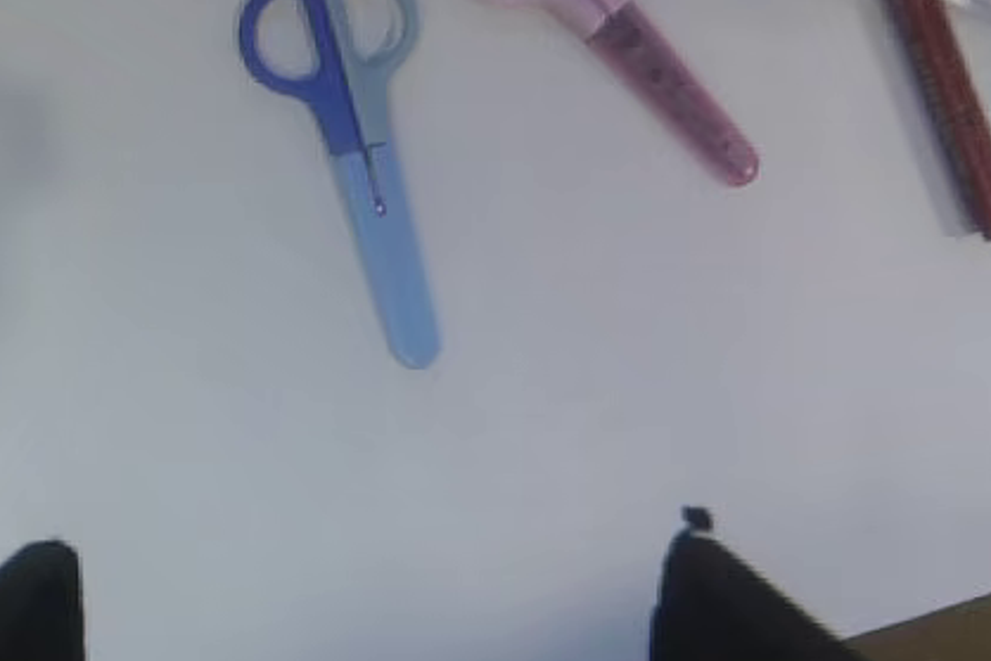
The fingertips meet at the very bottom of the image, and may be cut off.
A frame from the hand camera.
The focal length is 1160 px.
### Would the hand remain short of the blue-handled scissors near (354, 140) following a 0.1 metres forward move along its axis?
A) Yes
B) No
A) Yes

